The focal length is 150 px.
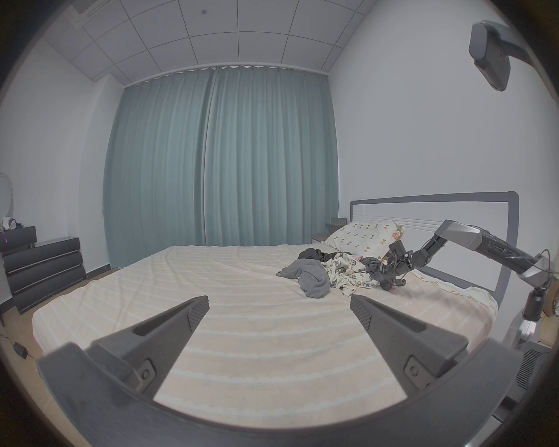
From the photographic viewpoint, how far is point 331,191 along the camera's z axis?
6.207 feet

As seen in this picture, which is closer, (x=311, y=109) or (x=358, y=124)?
(x=358, y=124)

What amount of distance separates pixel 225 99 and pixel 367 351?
2472 millimetres

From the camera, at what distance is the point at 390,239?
879 mm

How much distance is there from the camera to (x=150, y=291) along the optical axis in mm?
531

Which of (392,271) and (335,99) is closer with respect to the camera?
(392,271)

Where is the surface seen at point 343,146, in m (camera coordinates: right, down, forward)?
(0.807, -0.950, 1.661)

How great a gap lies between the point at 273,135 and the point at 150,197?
1.705m

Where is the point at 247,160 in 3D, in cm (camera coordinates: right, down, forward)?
(-36.0, -73.1, 166.5)

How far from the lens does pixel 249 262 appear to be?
1001 mm

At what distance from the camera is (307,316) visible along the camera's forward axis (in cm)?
45.4

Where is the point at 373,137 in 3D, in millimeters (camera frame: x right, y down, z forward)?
(872, -788, 1132)

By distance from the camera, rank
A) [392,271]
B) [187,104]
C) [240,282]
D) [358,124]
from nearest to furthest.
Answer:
1. [392,271]
2. [240,282]
3. [358,124]
4. [187,104]

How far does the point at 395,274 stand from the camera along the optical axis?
1.564 feet

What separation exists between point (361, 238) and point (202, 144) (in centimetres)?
193.6

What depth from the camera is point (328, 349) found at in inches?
12.31

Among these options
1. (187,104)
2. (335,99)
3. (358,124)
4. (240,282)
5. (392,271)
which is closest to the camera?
(392,271)

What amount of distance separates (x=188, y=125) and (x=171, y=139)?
27.4cm

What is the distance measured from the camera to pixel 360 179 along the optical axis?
1411mm

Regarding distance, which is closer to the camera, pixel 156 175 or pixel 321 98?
pixel 156 175

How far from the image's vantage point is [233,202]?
5.495 ft

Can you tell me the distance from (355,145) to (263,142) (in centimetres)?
105.9

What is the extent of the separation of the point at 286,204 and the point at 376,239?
3.519 feet
